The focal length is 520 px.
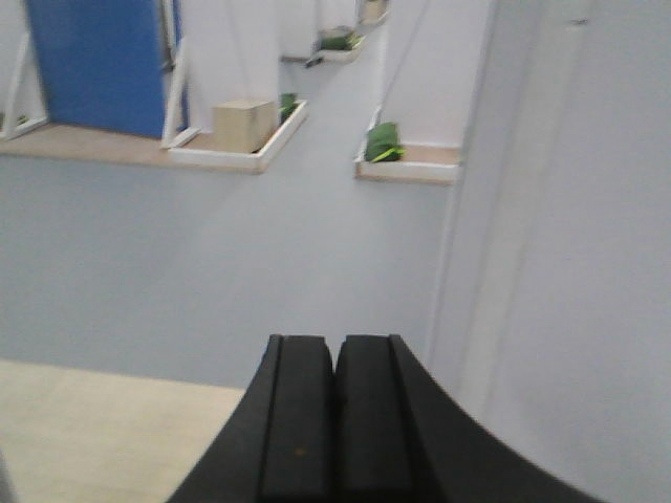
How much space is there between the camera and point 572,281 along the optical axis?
0.435 metres

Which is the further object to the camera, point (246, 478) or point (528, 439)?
point (528, 439)

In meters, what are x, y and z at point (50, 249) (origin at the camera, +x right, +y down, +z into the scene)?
(-1.206, 0.066, 2.216)

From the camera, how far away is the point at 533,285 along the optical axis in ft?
1.464

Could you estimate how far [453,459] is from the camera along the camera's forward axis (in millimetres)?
75

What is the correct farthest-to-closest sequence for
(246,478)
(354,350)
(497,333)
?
1. (497,333)
2. (354,350)
3. (246,478)

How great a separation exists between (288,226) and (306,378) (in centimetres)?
232.5

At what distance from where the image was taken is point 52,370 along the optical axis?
1.438 m

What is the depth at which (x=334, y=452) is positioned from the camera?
0.082m

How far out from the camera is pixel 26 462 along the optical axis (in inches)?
44.97

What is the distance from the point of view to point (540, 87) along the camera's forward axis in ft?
1.204

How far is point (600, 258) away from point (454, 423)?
390 mm

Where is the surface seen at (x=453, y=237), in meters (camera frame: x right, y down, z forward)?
(0.098, 0.003, 0.438)

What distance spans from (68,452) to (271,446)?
4.296 ft

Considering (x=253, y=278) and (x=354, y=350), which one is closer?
(x=354, y=350)

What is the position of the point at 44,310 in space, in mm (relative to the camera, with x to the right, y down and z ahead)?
(-1006, 264, 1808)

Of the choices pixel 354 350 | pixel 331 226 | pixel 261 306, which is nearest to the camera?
pixel 354 350

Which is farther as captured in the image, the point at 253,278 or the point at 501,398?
the point at 253,278

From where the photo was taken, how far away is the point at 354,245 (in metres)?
2.265

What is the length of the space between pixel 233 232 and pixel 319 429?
2.306 meters

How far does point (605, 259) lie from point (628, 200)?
5.4 centimetres

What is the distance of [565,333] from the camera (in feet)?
1.516

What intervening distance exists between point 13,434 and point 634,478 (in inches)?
49.78
